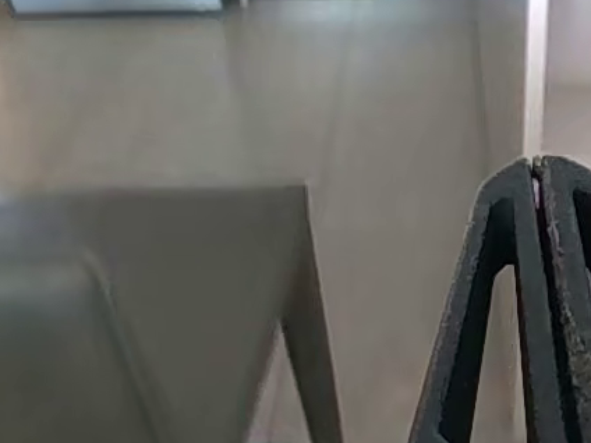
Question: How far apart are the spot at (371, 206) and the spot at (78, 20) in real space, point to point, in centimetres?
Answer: 134.9 centimetres

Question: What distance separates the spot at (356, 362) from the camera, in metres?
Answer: 1.470 metres

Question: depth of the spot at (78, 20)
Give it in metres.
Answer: 2.773 metres

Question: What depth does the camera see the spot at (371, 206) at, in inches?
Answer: 71.6 inches

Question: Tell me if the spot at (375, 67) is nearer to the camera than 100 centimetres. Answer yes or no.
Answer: no

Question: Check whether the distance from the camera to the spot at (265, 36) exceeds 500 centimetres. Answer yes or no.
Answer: no

